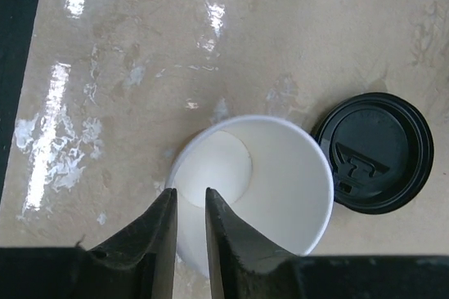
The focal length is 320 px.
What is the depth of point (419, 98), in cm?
27.4
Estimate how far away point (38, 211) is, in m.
0.23
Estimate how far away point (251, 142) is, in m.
0.22
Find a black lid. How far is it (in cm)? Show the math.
Pixel: (375, 139)
Opposite edges: (358, 95), (397, 207)
Apparent size = √((397 − 358)² + (207 − 95)²) = 119 px
Physical size ≈ 9.3 cm
Depth = focal length × physical size / apparent size = 320 × 9.3 / 119 = 25.0 cm
